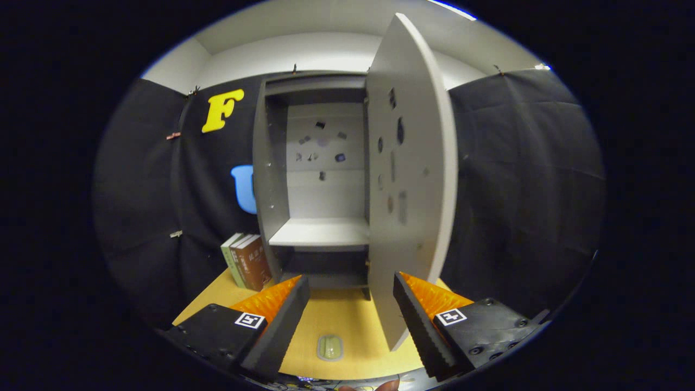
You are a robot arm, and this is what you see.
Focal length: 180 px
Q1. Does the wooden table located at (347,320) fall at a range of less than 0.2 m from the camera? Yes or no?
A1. yes

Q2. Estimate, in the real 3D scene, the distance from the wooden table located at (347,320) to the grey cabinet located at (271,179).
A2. approx. 0.164 m

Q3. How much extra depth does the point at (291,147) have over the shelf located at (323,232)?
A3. approx. 0.036 m

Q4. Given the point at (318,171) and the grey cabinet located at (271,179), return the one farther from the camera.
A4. the point at (318,171)

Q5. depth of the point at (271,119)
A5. approx. 0.144 m

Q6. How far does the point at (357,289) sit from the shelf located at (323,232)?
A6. approx. 0.083 m

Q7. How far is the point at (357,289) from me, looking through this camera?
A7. approx. 0.168 m

